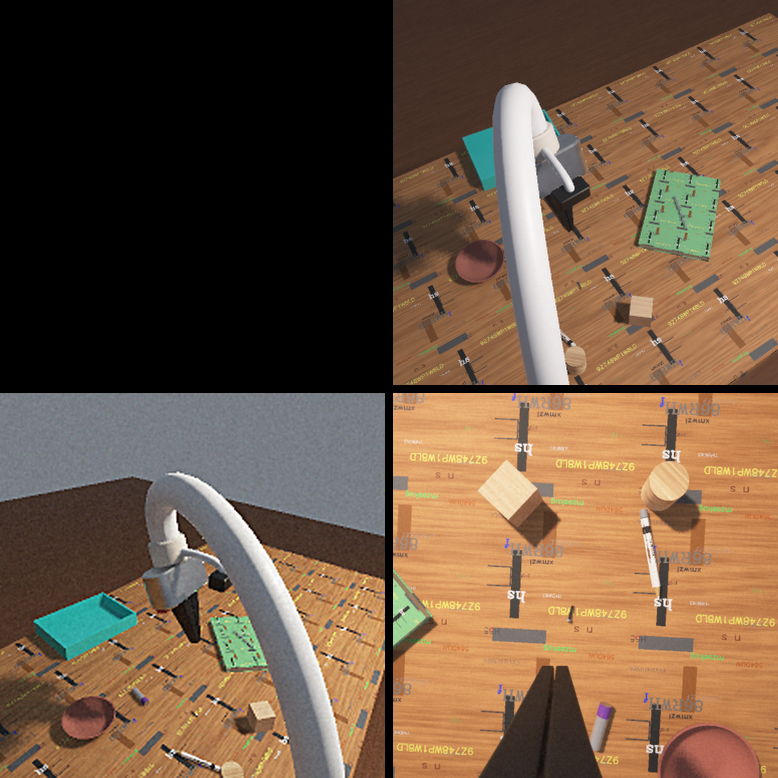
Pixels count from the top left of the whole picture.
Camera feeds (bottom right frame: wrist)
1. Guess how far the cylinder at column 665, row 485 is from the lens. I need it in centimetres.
29.9 cm
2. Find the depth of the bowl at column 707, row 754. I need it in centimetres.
34.3 cm
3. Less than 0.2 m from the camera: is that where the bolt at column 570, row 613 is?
No
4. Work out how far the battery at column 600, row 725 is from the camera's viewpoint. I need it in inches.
13.0 in
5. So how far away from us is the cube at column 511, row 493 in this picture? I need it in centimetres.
29.9 cm
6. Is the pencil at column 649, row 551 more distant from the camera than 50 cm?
No
